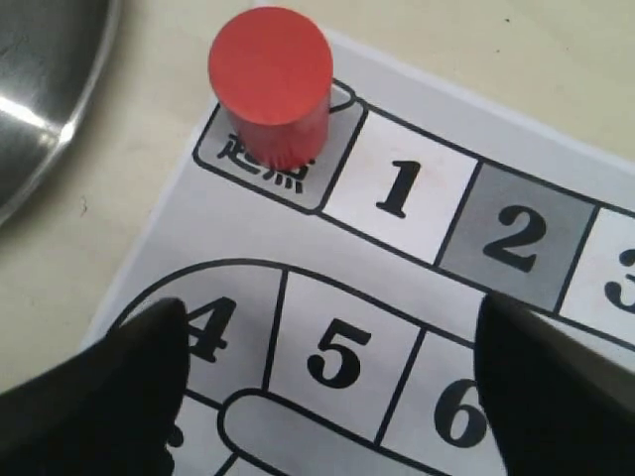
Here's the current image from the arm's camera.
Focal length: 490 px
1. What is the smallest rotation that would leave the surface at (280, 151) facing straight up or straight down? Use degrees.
90 degrees
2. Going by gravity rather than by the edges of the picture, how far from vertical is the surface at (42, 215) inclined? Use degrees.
90 degrees
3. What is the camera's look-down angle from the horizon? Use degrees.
85 degrees
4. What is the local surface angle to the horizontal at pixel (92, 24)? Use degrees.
29 degrees
